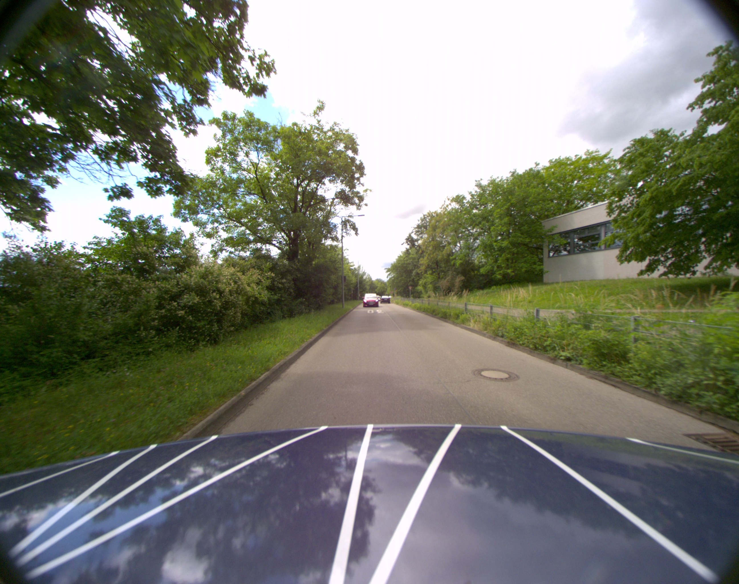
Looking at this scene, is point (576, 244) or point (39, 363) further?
point (576, 244)

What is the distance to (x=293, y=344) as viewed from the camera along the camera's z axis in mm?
6994

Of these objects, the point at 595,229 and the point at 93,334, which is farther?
the point at 595,229

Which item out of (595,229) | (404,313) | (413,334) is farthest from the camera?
(595,229)

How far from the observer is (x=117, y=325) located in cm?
571

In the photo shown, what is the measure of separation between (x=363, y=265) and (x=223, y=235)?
43.9 m

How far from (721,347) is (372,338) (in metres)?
7.59

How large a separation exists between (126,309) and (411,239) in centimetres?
4144

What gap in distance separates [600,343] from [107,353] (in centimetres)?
870

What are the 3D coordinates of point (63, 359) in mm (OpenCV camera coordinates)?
(-5043, 1050, 4255)

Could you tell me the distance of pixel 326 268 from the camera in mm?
17113

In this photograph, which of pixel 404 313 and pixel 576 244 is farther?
pixel 576 244

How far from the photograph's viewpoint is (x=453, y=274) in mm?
37160

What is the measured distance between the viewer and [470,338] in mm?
8944

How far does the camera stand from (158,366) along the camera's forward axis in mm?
5254

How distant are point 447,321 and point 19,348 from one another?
13.1 meters

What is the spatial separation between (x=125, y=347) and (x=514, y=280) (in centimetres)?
3807

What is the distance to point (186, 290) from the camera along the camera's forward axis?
21.0ft

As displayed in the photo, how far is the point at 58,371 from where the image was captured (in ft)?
13.5

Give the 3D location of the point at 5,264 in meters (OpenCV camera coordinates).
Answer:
(-7.82, -0.64, 5.55)

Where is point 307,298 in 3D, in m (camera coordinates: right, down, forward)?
(-3.84, 0.24, 15.64)

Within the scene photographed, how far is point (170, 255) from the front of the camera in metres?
7.86

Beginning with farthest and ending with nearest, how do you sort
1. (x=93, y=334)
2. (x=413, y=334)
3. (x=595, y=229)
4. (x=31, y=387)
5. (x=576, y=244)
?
(x=576, y=244)
(x=595, y=229)
(x=413, y=334)
(x=93, y=334)
(x=31, y=387)
